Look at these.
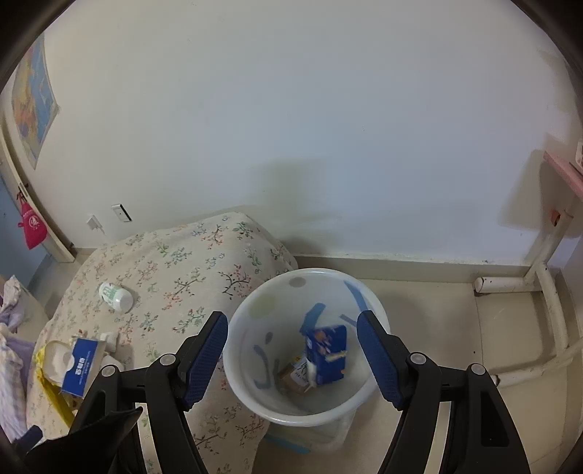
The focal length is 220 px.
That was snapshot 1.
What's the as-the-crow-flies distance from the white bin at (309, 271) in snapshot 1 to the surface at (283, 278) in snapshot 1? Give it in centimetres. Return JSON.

{"value_cm": 3.6}

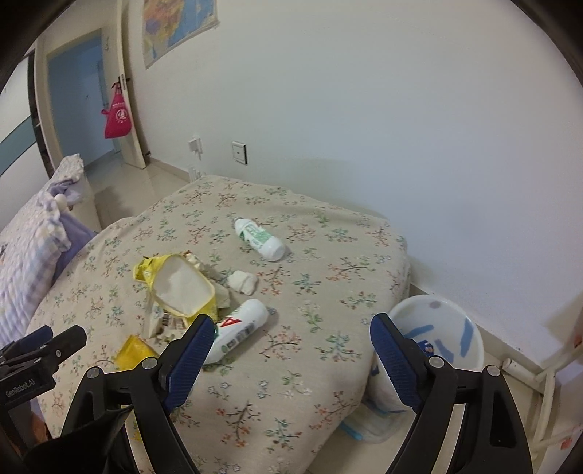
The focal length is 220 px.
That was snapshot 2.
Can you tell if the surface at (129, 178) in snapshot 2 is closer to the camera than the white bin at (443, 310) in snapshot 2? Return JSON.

{"value": false}

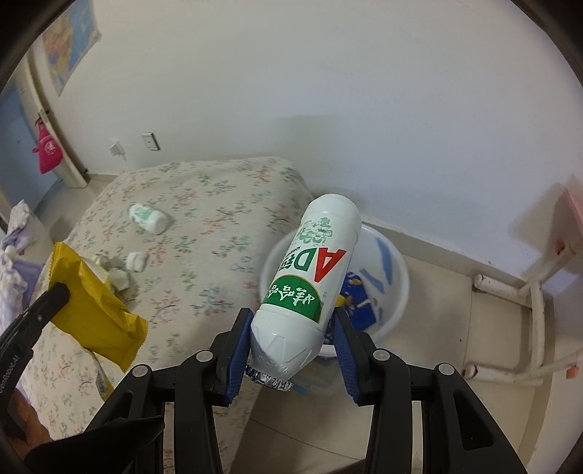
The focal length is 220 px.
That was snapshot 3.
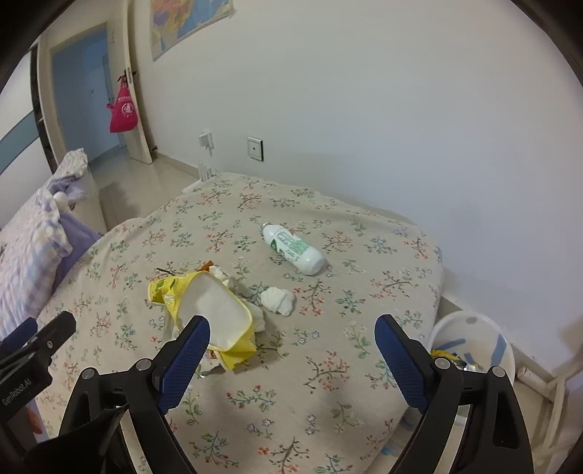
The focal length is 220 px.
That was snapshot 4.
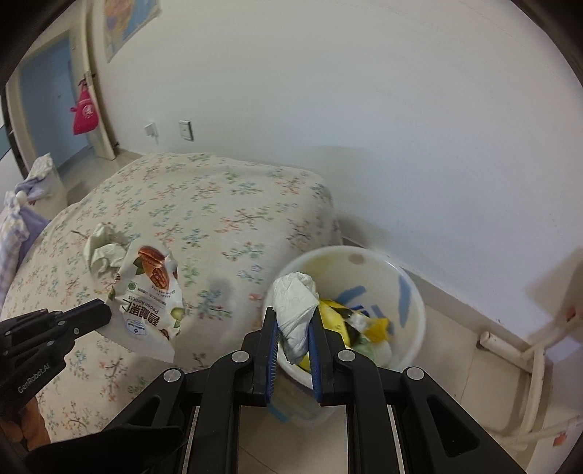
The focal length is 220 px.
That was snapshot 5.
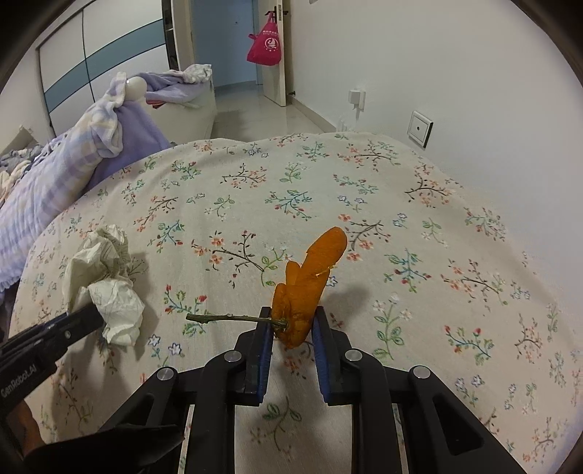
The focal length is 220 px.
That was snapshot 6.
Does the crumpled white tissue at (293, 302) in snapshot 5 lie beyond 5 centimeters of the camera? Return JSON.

{"value": true}

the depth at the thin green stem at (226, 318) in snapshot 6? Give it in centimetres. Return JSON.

{"value_cm": 12.6}

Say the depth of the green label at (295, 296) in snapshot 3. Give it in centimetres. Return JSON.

{"value_cm": 10.2}

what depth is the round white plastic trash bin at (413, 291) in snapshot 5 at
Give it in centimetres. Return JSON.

{"value_cm": 24.3}

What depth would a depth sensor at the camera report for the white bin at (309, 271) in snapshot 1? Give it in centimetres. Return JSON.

{"value_cm": 28.3}

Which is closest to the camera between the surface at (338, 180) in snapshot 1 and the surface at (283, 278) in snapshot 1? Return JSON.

{"value": "surface at (283, 278) in snapshot 1"}

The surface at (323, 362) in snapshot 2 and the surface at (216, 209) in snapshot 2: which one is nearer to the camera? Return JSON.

{"value": "surface at (323, 362) in snapshot 2"}

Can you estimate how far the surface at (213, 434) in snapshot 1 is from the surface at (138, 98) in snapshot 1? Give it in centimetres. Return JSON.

{"value_cm": 66.1}

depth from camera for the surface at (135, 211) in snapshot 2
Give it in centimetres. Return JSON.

{"value_cm": 118.0}

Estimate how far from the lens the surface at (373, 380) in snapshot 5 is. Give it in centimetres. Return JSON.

{"value_cm": 6.2}

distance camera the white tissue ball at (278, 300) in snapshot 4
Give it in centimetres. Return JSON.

{"value_cm": 27.6}

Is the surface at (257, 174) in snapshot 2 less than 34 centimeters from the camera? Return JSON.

{"value": false}

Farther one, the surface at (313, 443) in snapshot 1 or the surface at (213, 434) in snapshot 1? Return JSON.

{"value": "surface at (313, 443) in snapshot 1"}

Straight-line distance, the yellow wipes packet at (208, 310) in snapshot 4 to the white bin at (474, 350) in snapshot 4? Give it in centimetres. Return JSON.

{"value_cm": 45.1}

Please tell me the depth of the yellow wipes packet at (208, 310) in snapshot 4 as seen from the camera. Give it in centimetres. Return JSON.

{"value_cm": 20.7}

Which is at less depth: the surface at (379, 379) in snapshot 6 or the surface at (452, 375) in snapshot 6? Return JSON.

{"value": "surface at (379, 379) in snapshot 6"}

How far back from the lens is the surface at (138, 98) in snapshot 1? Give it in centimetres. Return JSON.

{"value_cm": 34.3}

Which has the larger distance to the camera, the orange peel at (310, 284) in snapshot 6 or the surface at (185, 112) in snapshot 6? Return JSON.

{"value": "surface at (185, 112) in snapshot 6"}

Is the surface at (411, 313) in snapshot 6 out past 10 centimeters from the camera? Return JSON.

{"value": true}

